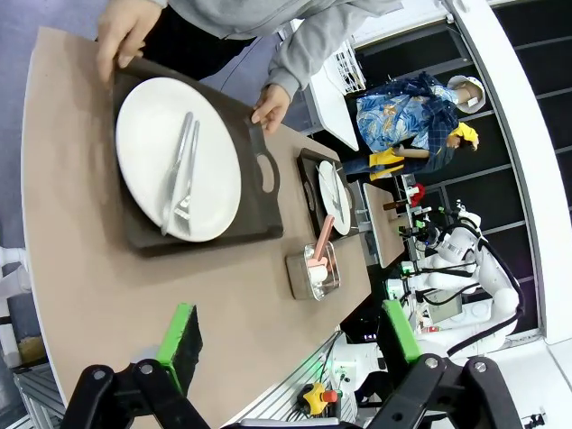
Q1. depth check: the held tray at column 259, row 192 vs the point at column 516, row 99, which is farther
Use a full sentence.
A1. Comparing the held tray at column 259, row 192 with the point at column 516, row 99, the object at greater depth is the point at column 516, row 99.

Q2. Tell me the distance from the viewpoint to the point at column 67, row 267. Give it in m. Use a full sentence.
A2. The point at column 67, row 267 is at a depth of 0.295 m.

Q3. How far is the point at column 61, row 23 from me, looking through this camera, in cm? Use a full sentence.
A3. Seen from the camera, the point at column 61, row 23 lies at a depth of 114.6 cm.

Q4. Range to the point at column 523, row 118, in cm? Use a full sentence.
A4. From where the picture was taken, the point at column 523, row 118 is about 366.8 cm away.

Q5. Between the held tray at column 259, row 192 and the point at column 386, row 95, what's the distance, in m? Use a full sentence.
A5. A string stretched from the held tray at column 259, row 192 to the point at column 386, row 95 would measure 1.639 m.

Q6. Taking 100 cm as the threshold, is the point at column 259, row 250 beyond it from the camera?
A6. No

